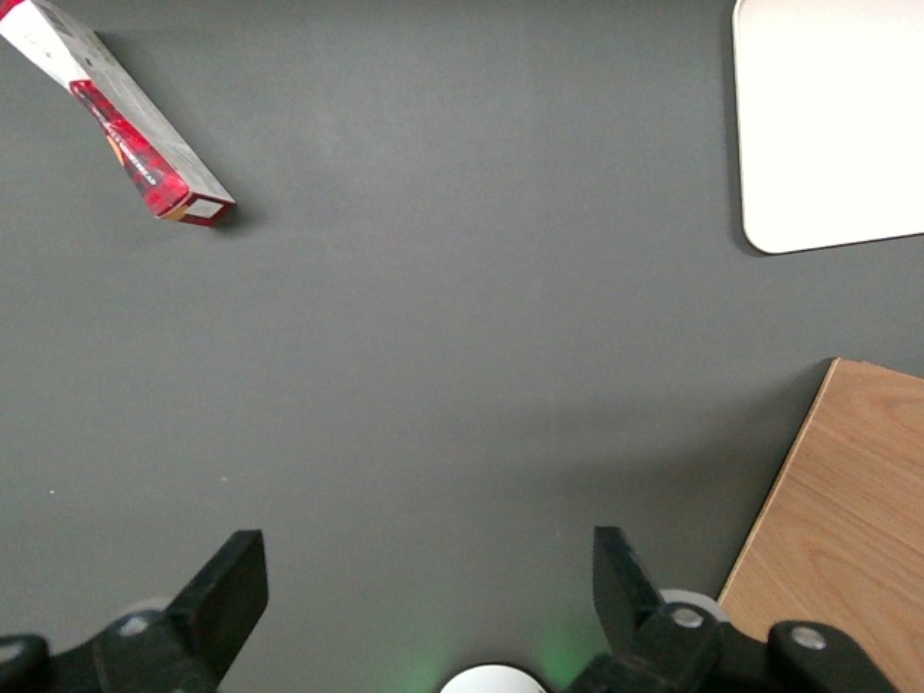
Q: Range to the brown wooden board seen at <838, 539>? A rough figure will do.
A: The z-distance from the camera to the brown wooden board seen at <838, 539> is 51 centimeters.
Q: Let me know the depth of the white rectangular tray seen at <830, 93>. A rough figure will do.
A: The white rectangular tray seen at <830, 93> appears at a camera distance of 55 centimeters.
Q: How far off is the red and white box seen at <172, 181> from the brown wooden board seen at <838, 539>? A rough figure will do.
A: Measured point to point, the brown wooden board seen at <838, 539> and the red and white box seen at <172, 181> are 68 centimeters apart.
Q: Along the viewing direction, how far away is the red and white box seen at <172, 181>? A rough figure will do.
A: Seen from the camera, the red and white box seen at <172, 181> lies at a depth of 49 centimeters.
